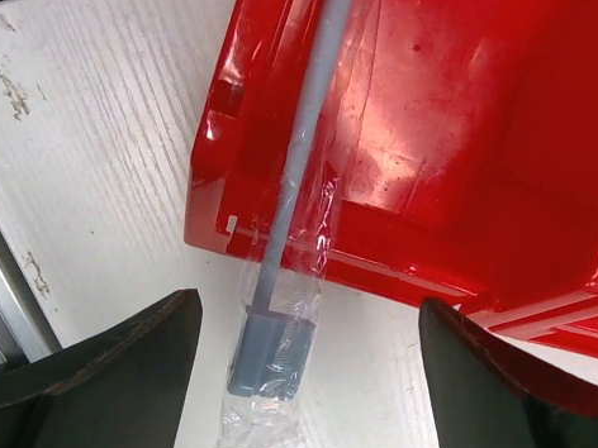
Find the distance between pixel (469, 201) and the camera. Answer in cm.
20 cm

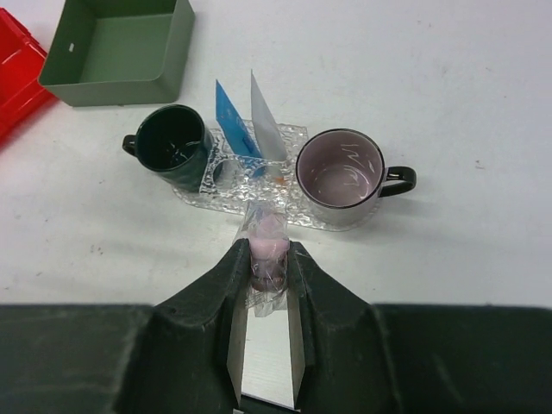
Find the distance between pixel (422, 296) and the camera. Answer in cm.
38 cm

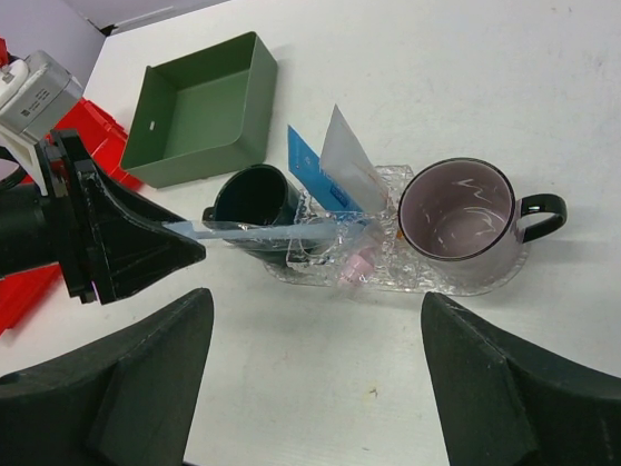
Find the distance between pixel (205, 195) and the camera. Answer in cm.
60 cm

